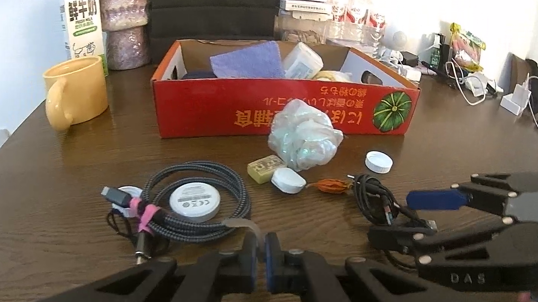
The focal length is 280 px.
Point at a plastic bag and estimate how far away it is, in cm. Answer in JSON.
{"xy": [304, 138], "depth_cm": 24.7}
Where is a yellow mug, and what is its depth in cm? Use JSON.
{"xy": [76, 94], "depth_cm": 31.3}
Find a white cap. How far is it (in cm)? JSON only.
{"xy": [378, 162], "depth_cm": 28.5}
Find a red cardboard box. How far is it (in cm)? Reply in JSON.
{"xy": [190, 107], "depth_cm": 29.1}
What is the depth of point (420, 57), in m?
0.747
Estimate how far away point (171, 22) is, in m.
0.503
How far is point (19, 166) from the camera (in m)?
0.253
